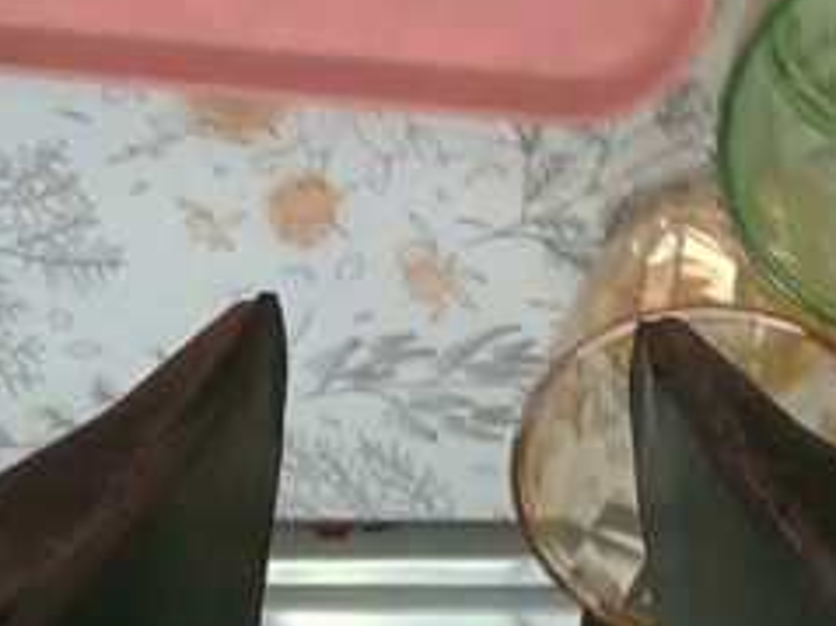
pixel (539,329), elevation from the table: 0mm
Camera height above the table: 332mm
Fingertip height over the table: 202mm
